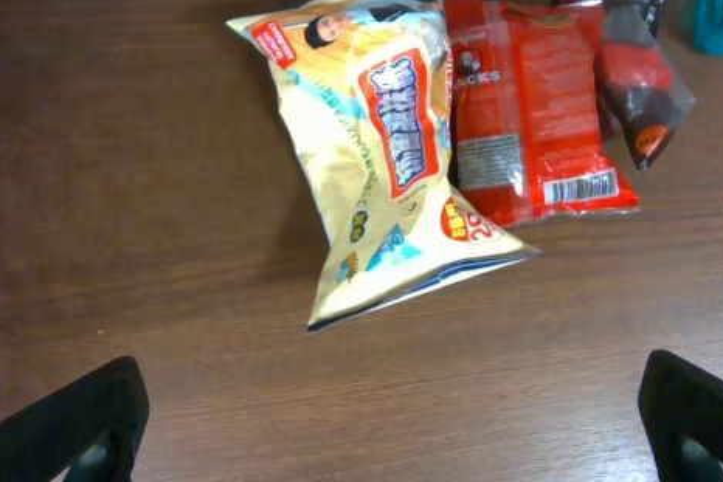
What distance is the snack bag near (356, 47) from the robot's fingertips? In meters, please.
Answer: 0.227 m, roughly.
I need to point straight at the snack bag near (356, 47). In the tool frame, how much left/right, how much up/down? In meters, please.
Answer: The gripper should go 0.023 m left and 0.027 m up.
